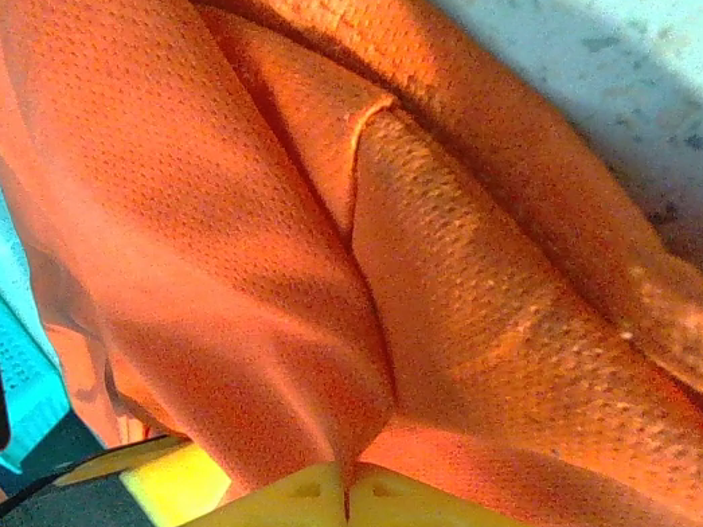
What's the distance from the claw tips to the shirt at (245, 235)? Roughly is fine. Roughly 5 cm.
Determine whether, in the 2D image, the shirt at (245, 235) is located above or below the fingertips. Above.
